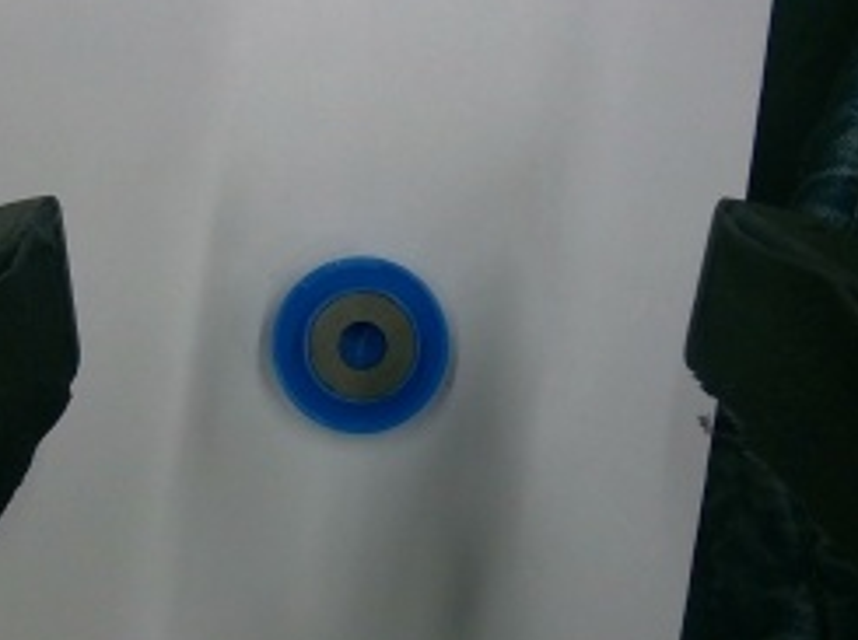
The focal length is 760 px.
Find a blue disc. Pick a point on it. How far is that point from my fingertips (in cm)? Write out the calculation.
Where the fingertips would meet: pixel (366, 236), depth ≈ 10.8 cm
Blue disc: pixel (362, 340), depth ≈ 12.8 cm
Ahead = object depth − fingertip depth = 12.8 − 10.8 = 2.0 cm
Right of the fingertips ≈ 0.0 cm
Down from the fingertips ≈ 1.7 cm
Distance = √(ahead² + right² + down²) = √(2.0² + 0.0² + 1.7²) = 2.6 cm
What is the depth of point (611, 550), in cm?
13.5
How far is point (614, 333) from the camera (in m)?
0.136
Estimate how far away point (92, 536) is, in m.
0.129
